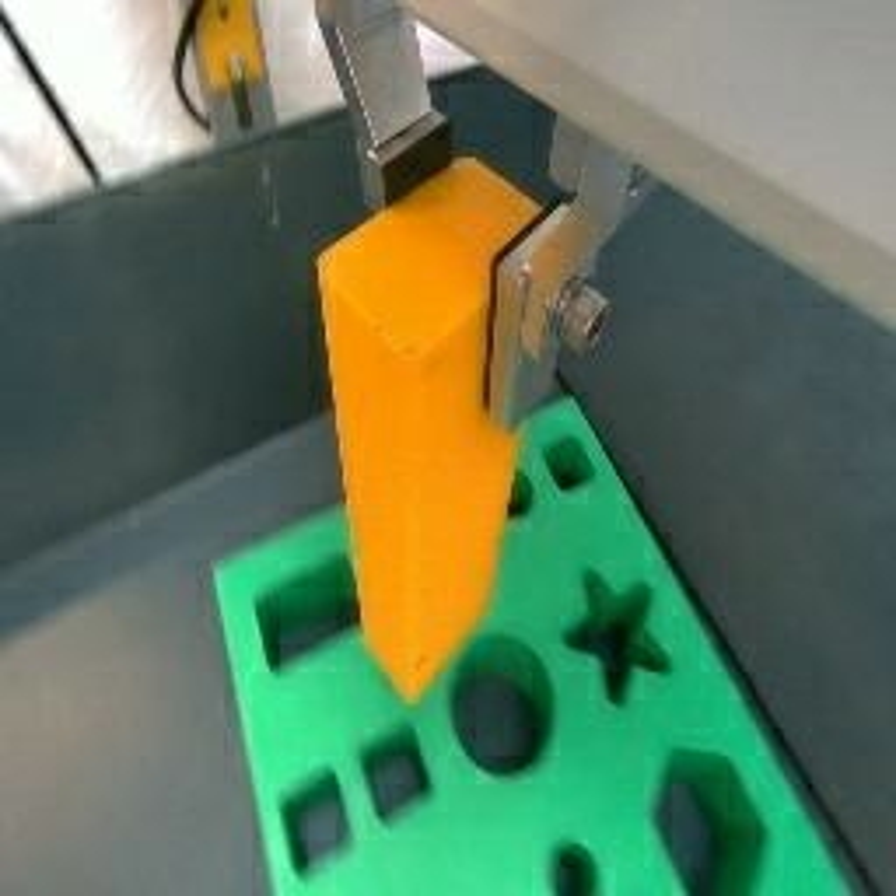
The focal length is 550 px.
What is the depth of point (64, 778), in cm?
28.8
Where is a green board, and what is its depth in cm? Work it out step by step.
Pixel: (589, 736)
Edge pixels: (268, 849), (709, 643)
Size in pixels = sqrt((709 - 268)**2 + (849 - 643)**2) = 487 px
True size ~ 22.8 cm
Depth = focal length * true size / size in pixels = 550 * 22.8 / 487 = 25.7 cm
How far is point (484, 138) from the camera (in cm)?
35.6
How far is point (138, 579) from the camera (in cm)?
33.7
